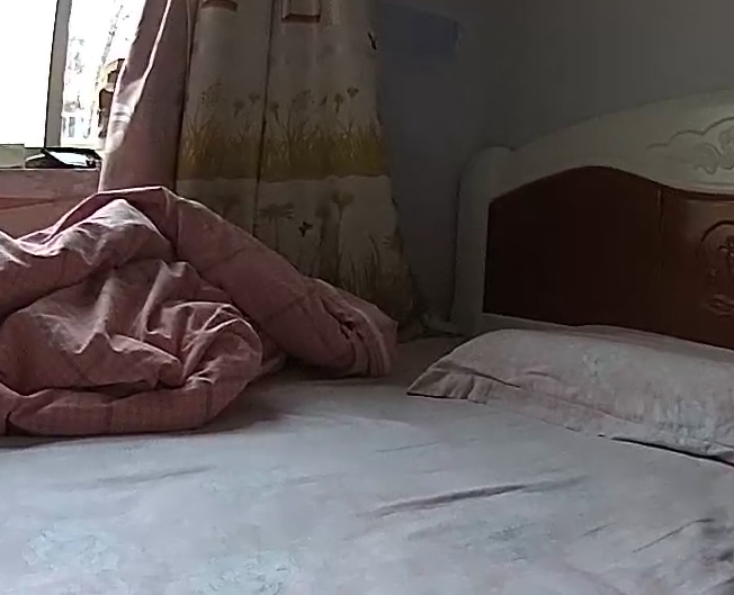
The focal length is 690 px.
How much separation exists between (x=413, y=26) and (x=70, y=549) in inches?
58.12

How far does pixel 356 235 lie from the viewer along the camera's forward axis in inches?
52.26

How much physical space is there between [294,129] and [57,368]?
30.89 inches

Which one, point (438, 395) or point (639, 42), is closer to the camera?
point (438, 395)

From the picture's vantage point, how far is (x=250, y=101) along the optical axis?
1291 mm

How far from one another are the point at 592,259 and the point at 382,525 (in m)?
0.978

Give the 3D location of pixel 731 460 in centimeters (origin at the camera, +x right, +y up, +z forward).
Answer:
(38.1, -15.5, 63.5)

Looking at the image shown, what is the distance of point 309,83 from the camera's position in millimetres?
1310

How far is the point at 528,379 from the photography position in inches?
34.58

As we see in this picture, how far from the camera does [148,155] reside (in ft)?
3.869

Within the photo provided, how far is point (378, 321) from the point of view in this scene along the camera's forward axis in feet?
3.476

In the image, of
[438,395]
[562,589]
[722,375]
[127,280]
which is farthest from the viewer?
[438,395]

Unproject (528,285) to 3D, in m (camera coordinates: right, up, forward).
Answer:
(0.347, 0.032, 1.468)

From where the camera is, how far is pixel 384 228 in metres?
1.338

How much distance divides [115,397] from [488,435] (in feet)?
1.324

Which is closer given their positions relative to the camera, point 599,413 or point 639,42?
point 599,413

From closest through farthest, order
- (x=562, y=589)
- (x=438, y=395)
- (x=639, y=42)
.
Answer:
(x=562, y=589)
(x=438, y=395)
(x=639, y=42)

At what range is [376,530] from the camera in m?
0.471

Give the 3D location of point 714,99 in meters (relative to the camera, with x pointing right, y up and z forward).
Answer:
(0.621, 0.378, 1.106)

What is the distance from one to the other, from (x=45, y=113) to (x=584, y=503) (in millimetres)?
1305

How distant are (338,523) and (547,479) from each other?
0.217 meters

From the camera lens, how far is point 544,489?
0.570m
